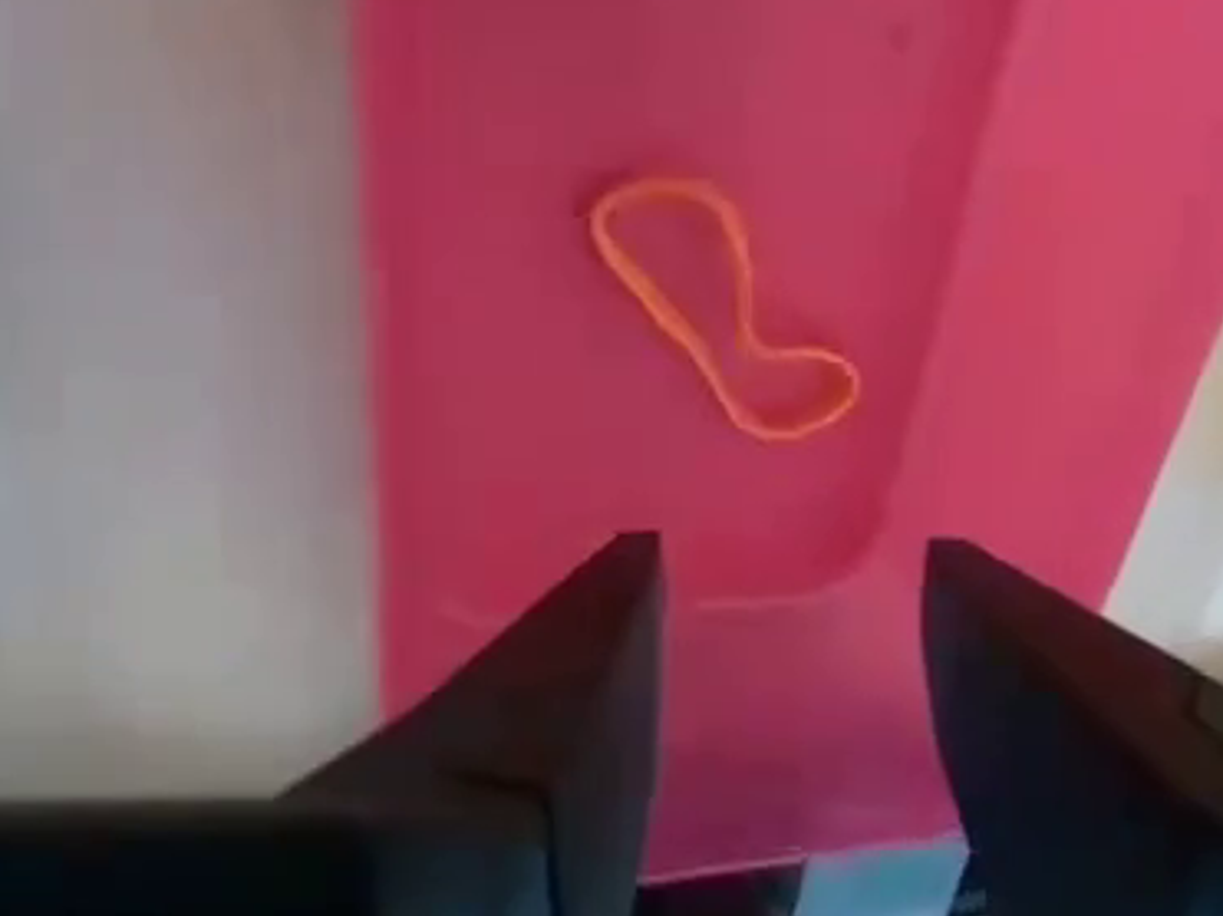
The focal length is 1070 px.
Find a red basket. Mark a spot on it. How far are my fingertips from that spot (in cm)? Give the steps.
Where the fingertips would meet: at (800, 576), depth ≈ 10.9 cm
Red basket: at (631, 93), depth ≈ 18.9 cm
Ahead = object depth − fingertip depth = 18.9 − 10.9 = 8.0 cm
Right of the fingertips ≈ -2.2 cm
Down from the fingertips ≈ -7.1 cm
Straight-line distance = √(ahead² + right² + down²) = √(8.0² + (-2.2)² + (-7.1)²) = 10.9 cm
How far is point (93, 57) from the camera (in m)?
0.166
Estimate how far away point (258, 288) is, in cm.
19.2
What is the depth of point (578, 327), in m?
0.209
